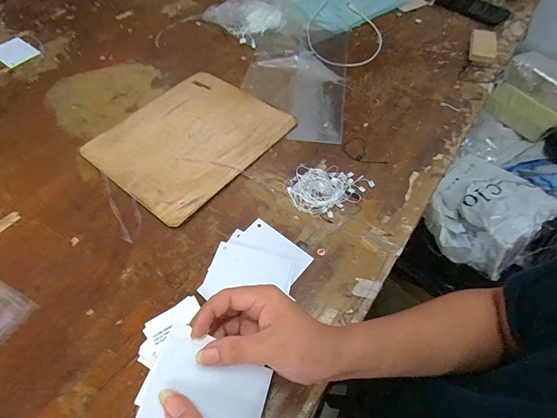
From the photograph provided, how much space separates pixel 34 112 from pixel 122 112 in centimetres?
16.6

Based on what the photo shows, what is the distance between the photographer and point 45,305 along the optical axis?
1.338 ft

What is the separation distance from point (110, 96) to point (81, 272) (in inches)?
14.36

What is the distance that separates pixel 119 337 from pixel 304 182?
31.1 cm

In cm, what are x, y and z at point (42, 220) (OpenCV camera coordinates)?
(-34.6, 1.7, 48.0)

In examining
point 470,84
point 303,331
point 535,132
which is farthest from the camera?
point 535,132

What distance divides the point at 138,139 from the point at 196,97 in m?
0.14

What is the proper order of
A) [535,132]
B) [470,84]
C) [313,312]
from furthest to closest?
[535,132]
[470,84]
[313,312]

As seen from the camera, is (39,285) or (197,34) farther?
(197,34)

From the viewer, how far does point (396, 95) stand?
61.4 cm

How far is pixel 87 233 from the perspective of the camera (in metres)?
0.47

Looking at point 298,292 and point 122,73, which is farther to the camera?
point 122,73

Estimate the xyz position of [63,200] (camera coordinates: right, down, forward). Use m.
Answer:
(-0.327, -0.012, 0.498)

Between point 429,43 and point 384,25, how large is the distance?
0.12m

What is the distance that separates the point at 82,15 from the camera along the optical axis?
0.80 m

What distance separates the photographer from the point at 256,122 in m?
0.58

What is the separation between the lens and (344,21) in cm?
75.8

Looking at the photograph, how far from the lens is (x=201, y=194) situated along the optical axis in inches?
19.29

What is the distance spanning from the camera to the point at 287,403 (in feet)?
1.13

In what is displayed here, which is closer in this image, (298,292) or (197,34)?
(298,292)

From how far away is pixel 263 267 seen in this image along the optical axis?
422mm

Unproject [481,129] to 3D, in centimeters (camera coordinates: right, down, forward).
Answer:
(66.0, -25.8, 106.5)

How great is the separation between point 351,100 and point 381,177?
187mm
